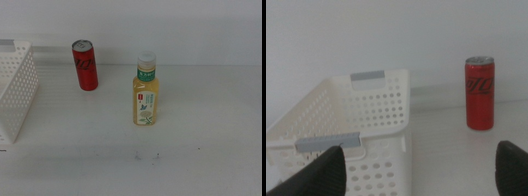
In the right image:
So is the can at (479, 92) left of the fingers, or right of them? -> From what I can see, right.
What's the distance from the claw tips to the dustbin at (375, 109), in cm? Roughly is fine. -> It's 43 cm.
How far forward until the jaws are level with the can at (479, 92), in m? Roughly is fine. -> It's 0.33 m.
